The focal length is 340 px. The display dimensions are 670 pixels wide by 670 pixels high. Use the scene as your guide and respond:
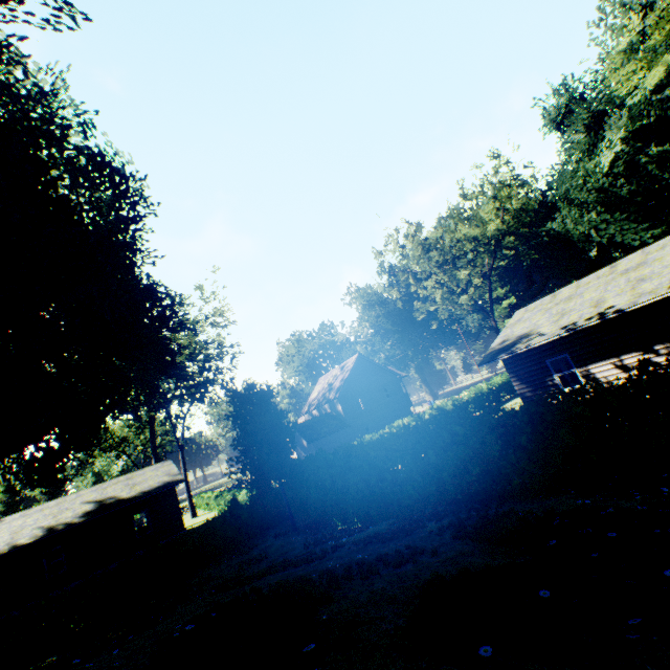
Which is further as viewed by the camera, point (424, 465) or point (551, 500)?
point (424, 465)

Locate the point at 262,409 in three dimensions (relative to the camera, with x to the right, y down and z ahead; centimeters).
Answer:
(-401, 413, 1848)

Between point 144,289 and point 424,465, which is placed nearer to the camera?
point 424,465

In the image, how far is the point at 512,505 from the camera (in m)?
7.09

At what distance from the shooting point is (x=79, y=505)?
24.5 m

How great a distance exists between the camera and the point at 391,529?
8.24 m

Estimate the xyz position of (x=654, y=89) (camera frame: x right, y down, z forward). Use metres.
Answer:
(34.46, -26.45, 36.09)

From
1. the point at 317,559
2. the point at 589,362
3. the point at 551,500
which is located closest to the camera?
the point at 551,500

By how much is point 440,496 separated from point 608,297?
11.3m

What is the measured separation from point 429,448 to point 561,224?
60323 millimetres

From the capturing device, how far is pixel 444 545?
4965 mm

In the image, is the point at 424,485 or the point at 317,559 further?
the point at 424,485

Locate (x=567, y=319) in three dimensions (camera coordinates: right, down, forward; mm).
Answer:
(10337, -674, 14867)

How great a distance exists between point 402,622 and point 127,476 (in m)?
33.3

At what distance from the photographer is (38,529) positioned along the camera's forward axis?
71.9 ft

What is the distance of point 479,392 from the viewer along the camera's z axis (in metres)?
33.9

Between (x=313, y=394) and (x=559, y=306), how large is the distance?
37044 millimetres

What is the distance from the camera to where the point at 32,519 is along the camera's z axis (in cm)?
2348

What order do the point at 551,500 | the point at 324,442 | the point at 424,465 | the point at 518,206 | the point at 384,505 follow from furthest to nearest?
the point at 324,442
the point at 518,206
the point at 384,505
the point at 424,465
the point at 551,500

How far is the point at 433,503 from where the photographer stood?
30.9ft

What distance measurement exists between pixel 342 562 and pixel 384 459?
6216mm

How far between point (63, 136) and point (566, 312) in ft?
71.2

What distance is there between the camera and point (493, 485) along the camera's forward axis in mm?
9070
